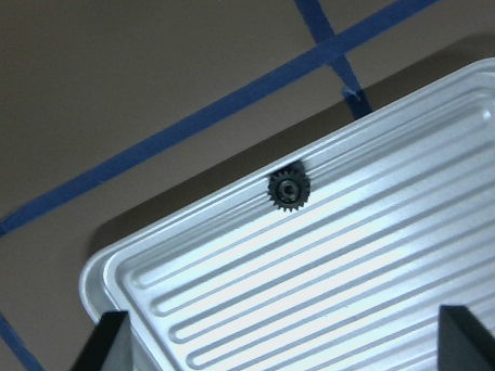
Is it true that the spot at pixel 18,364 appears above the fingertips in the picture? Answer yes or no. no
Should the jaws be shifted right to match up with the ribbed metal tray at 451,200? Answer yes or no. yes
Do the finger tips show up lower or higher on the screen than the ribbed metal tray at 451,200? lower
